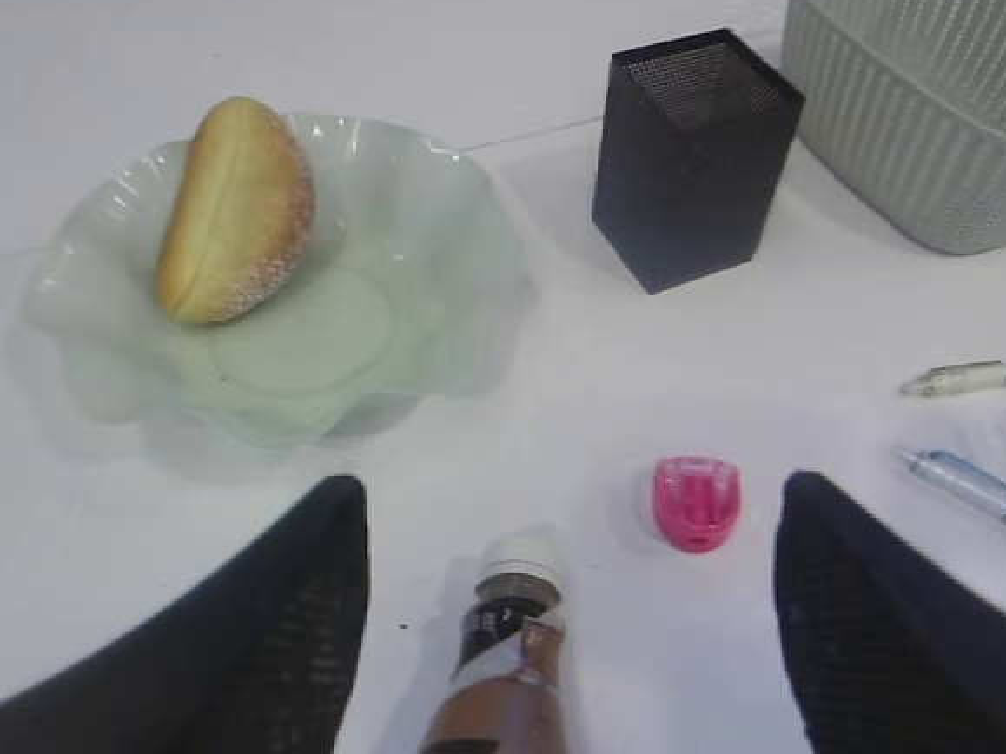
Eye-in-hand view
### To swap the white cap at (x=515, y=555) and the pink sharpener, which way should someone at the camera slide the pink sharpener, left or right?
left

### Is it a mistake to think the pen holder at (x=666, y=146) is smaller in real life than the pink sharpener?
yes

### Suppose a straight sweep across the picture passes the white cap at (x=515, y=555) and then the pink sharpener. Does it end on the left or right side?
right

